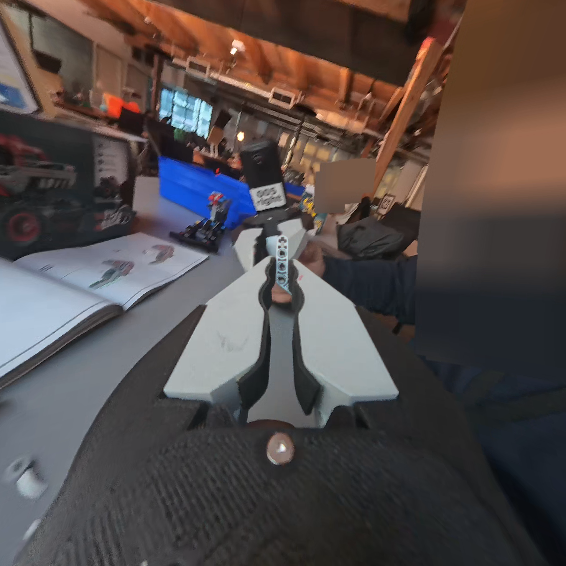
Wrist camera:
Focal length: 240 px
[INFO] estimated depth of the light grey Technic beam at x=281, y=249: 14.4 centimeters
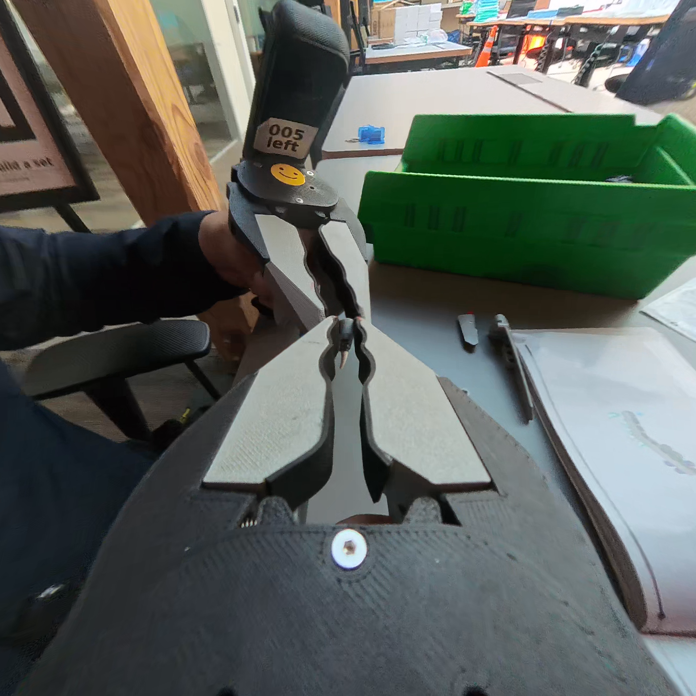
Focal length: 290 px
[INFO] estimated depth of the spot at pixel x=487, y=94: 94.3 centimeters
